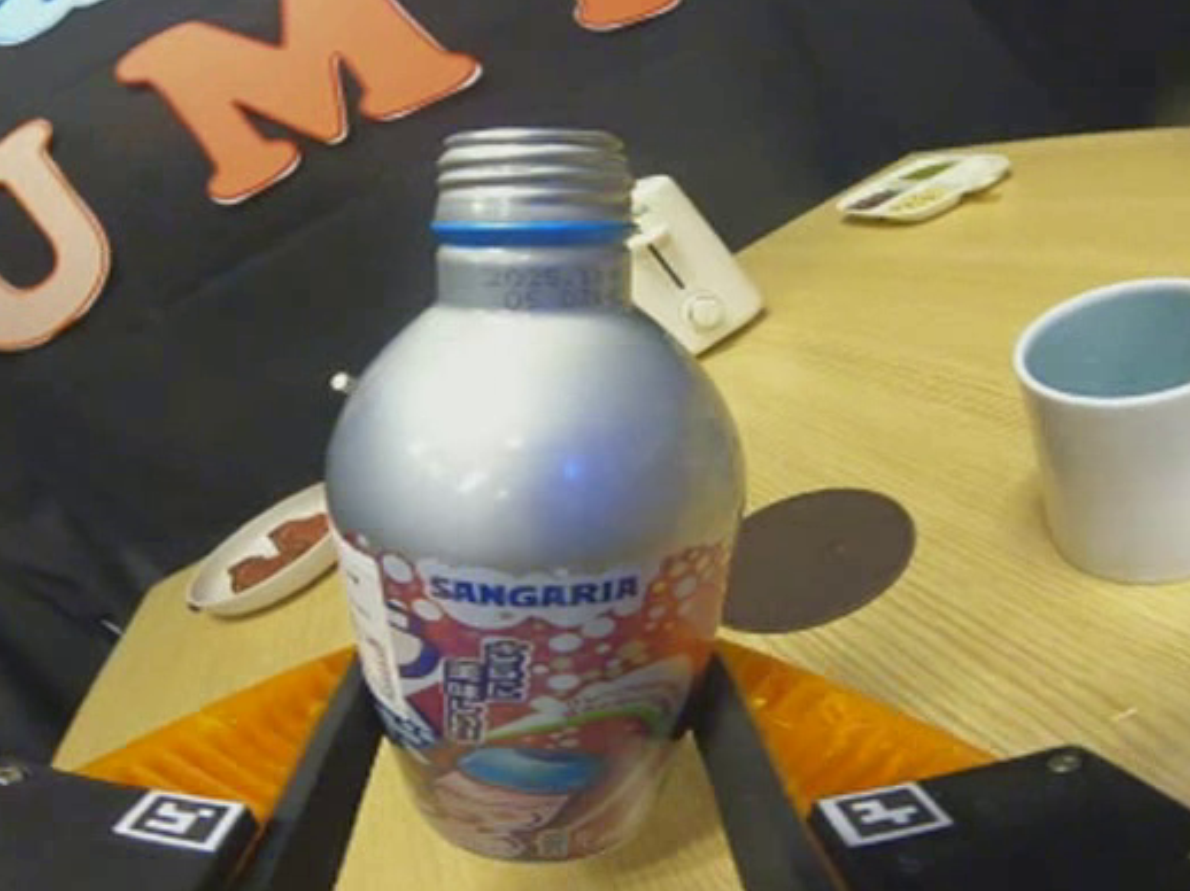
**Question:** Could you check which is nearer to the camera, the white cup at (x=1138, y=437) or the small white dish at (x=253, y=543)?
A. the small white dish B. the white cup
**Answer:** B. the white cup

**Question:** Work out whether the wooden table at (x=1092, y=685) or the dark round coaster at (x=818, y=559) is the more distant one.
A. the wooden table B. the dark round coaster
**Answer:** B. the dark round coaster

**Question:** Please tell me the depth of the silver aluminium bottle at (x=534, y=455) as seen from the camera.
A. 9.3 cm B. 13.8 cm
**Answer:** A. 9.3 cm

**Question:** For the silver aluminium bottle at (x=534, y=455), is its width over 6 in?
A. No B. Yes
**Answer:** A. No

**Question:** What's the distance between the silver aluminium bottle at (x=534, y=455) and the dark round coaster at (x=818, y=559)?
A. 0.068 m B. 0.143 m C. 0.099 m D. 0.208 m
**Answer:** D. 0.208 m

